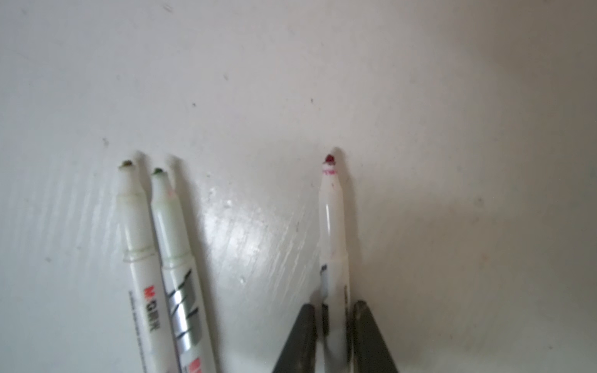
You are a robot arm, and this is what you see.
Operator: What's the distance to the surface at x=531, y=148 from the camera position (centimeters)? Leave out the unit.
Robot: 8.0
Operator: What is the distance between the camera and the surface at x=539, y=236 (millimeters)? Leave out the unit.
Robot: 85
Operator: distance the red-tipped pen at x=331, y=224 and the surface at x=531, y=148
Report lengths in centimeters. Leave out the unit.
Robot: 7.3
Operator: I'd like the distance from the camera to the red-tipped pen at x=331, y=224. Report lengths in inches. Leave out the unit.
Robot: 3.4
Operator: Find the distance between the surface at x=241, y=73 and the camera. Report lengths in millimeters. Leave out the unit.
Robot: 86
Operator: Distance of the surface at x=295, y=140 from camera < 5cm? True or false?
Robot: False
